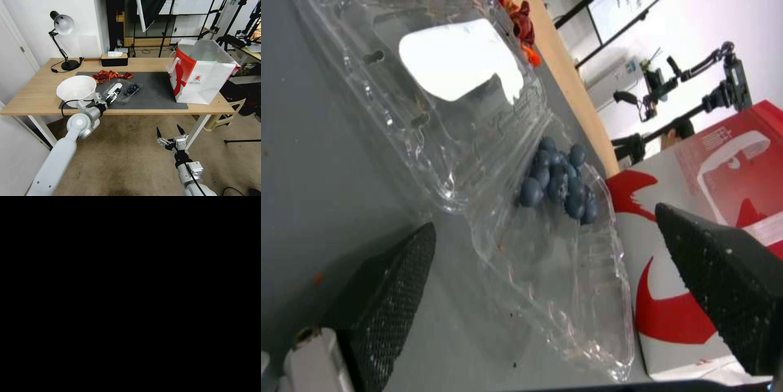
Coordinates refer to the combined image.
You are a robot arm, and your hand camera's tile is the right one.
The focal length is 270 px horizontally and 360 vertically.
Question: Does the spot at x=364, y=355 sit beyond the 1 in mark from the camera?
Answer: Yep.

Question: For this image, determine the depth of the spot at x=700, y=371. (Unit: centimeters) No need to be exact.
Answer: I'd say 40 cm.

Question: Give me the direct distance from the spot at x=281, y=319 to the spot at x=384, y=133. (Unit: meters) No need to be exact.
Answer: Looks like 0.07 m.

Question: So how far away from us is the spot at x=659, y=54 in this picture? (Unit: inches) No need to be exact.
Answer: About 111 in.

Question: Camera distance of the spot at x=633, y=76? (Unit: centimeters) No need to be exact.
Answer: It's 289 cm away.

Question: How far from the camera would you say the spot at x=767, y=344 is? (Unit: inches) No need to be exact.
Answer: I'd estimate 3 in.

